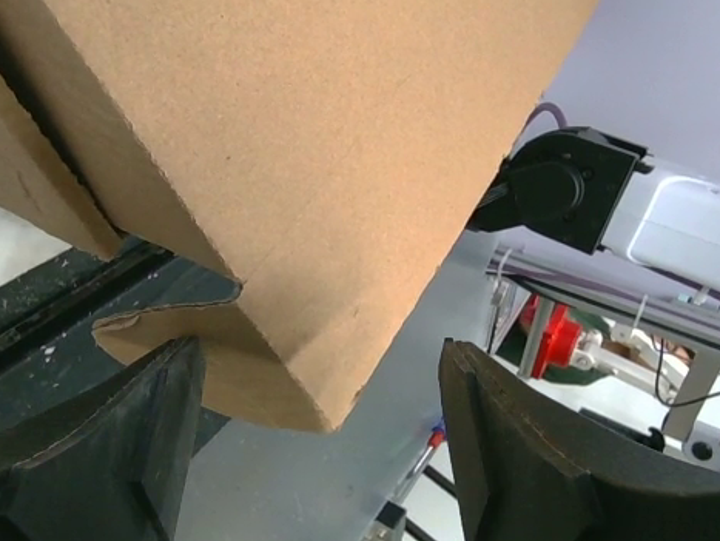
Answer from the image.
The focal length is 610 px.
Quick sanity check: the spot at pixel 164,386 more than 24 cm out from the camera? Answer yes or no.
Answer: no
